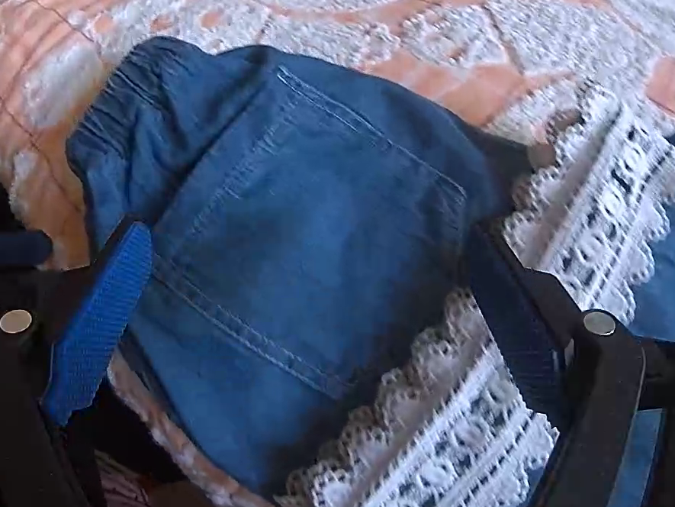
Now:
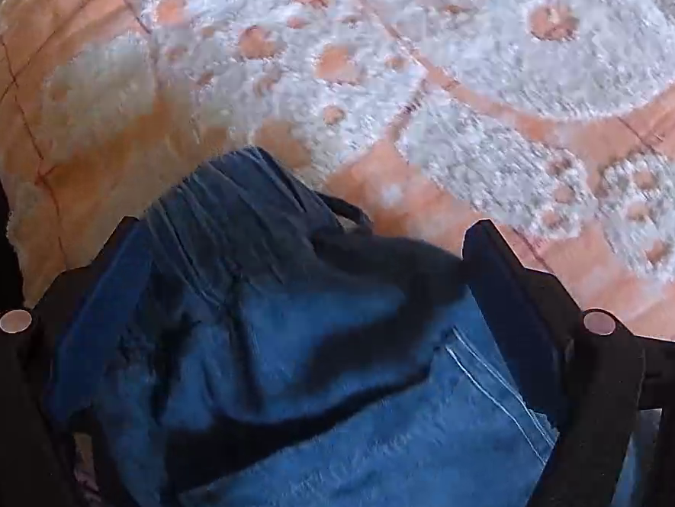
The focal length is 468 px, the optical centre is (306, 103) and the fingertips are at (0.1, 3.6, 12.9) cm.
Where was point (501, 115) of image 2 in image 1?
[323, 17]
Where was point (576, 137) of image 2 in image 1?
[378, 13]
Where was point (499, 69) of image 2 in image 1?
out of view
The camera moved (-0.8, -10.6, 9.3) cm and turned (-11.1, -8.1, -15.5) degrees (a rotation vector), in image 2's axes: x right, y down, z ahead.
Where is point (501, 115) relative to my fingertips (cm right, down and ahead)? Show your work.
In image 1: (323, 17)
Lens distortion: small
With the camera's turn undone = (323, 17) rotated by (11.1, 8.1, 15.5) degrees = (429, -65)
Parallax in y = -65 - 115 = -180 px
Pixels from centre = -65 - 103 = -168 px
Depth = (focal length * move down - pixels from centre * move ahead) / parallax = (468 * (-10.6) - (-168) * 9.3) / (-180) = (-4960.8 - (-1562.4)) / (-180) = -3398.4 / (-180) = 18.9 cm
Right of the camera ≈ 8.4 cm
Down from the camera ≈ 0.5 cm
From the fingertips = (right, down, depth) - fingertips = (8.4, 0.5, 18.9) - (0.1, 3.6, 12.9) = (8.3, -3.1, 6.0) cm
If I closed now, would that point be between the fingertips? no
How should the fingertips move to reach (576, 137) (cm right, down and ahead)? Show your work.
In image 1: (378, 13)
Lens distortion: large, but it has little effect on this depth
With the camera's turn undone = (378, 13) rotated by (11.1, 8.1, 15.5) degrees = (490, -55)
Parallax in y = -55 - 137 = -192 px
Pixels from centre = -55 - 103 = -158 px
Depth = (focal length * move down - pixels from centre * move ahead) / parallax = (468 * (-10.6) - (-158) * 9.3) / (-192) = (-4960.8 - (-1469.4)) / (-192) = -3491.4 / (-192) = 18.2 cm
Right of the camera ≈ 11.9 cm
Down from the camera ≈ 1.5 cm
From the fingertips = (right, down, depth) - fingertips = (11.9, 1.5, 18.2) - (0.1, 3.6, 12.9) = (11.8, -2.1, 5.3) cm
If I closed now, would that point be between the fingertips? no
